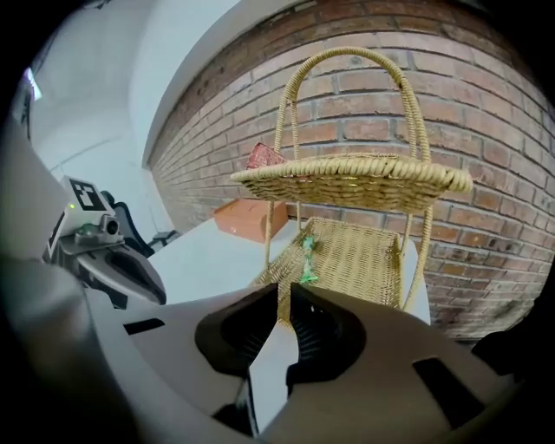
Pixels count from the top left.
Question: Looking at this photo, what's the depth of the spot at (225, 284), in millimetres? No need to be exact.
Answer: 263 mm.

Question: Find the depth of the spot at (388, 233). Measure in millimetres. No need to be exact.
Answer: 244 mm.

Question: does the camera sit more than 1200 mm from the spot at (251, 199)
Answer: Nope.

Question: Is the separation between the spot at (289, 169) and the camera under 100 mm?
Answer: Yep.

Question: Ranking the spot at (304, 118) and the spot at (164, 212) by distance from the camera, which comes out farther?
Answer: The spot at (164, 212).

